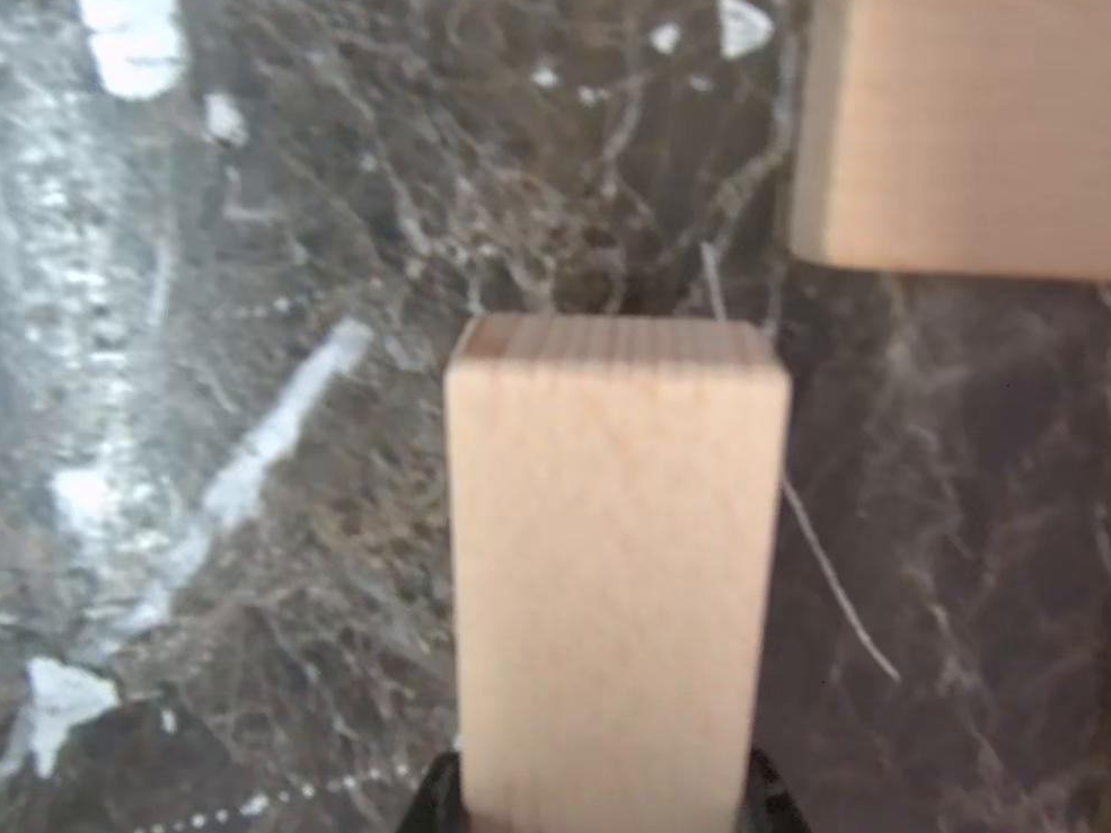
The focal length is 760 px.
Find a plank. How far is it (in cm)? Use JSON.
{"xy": [614, 426], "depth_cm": 6.8}
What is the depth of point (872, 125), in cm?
8.0
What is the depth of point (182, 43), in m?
0.09
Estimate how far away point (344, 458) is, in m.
0.10
